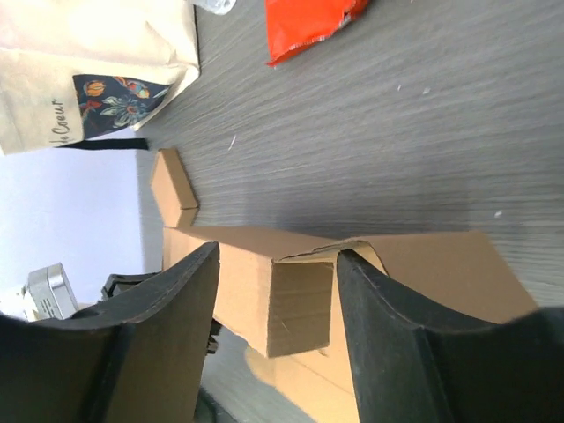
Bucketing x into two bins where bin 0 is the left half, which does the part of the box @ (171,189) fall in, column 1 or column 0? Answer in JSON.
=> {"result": "column 0"}
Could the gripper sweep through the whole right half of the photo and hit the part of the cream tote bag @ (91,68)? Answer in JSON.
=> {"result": "no"}
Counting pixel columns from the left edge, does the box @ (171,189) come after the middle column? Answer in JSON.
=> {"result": "no"}
